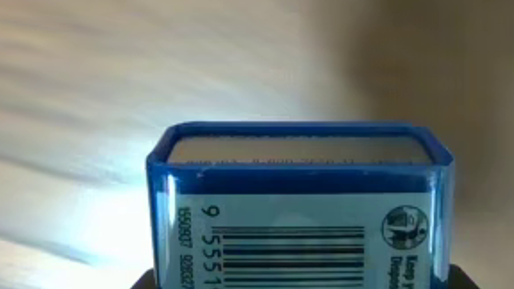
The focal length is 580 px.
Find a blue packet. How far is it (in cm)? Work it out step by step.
Position in the image: (304, 214)
Endpoints: (157, 274), (447, 274)
Span in pixels = 447 − 157 = 290 px
Real span ≈ 3.6 cm
Depth = focal length × real span / span in pixels = 580 × 3.6 / 290 = 7.2 cm
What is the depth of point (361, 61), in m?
0.152
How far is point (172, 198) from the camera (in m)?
0.070
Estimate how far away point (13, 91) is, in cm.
16.9
